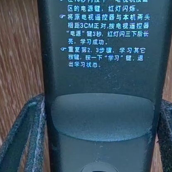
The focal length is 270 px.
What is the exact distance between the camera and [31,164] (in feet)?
0.269

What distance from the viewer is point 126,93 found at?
0.098 metres

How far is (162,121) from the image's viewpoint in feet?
0.342

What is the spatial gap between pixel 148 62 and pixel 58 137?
0.044 m

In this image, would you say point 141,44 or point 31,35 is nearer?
point 141,44

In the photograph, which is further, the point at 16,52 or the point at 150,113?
the point at 16,52

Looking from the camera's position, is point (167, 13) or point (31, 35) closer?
point (167, 13)

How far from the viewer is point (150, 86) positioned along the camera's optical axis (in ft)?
0.319

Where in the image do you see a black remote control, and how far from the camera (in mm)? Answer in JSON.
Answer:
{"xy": [104, 35], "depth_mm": 92}

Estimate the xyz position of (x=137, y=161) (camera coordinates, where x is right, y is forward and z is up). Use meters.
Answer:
(0.021, 0.106, -0.030)

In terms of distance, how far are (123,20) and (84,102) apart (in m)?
0.032

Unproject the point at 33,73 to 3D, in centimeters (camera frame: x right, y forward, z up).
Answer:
(-3.2, 16.9, 0.8)

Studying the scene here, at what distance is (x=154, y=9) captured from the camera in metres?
0.089

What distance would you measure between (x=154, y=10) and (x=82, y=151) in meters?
0.057

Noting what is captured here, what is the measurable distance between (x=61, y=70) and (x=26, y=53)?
0.247 ft

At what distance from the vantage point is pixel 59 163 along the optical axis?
10.8cm

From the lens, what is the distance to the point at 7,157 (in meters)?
0.085

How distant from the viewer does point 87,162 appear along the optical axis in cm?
10.7
